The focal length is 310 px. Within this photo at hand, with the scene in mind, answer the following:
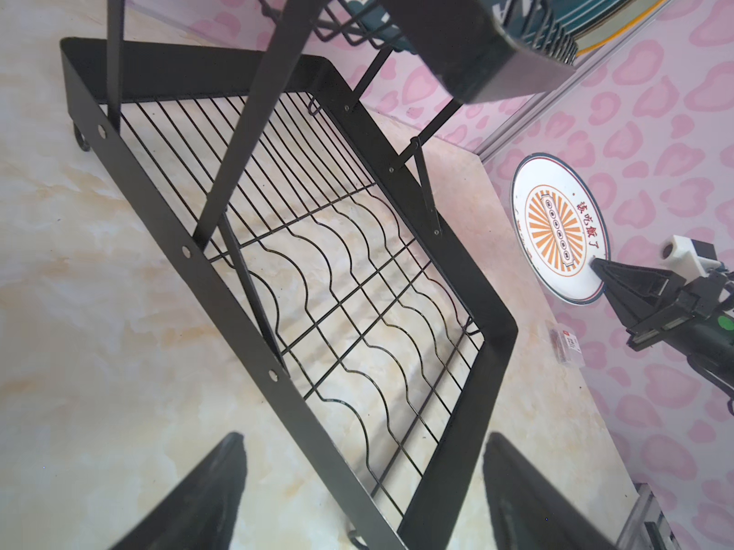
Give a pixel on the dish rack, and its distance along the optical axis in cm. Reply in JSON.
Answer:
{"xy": [143, 190], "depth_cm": 20.2}

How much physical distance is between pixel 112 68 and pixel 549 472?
1.933ft

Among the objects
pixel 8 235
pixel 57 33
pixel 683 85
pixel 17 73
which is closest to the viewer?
pixel 8 235

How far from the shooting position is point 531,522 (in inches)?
2.71

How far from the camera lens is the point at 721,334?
32.1 centimetres

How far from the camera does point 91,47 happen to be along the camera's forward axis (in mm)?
209

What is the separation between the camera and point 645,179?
583mm

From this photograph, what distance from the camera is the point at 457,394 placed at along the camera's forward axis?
34.7cm

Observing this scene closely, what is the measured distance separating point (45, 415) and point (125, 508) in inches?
2.72

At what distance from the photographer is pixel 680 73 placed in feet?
1.791

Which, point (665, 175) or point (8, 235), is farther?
point (665, 175)

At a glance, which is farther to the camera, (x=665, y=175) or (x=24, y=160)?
(x=665, y=175)

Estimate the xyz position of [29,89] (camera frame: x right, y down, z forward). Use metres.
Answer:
(-0.268, -0.138, 0.239)

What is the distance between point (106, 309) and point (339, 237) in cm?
20.8

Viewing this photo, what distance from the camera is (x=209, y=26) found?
396 millimetres

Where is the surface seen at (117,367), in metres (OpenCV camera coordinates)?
(-0.167, 0.058, 0.202)

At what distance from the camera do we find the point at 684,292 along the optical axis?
32.6cm

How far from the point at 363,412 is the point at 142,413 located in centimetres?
16.6
